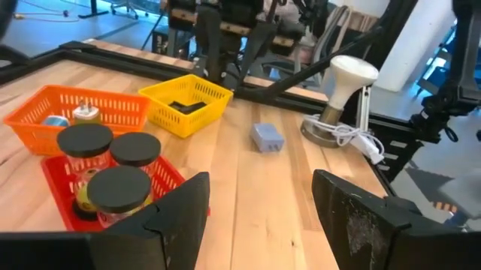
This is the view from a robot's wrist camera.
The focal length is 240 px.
### In metres, what are the coordinates of the black lid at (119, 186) in a camera-aligned frame (x right, y down, z forward) whose origin is the gripper's fingertip point?
[-0.107, 0.020, 0.081]

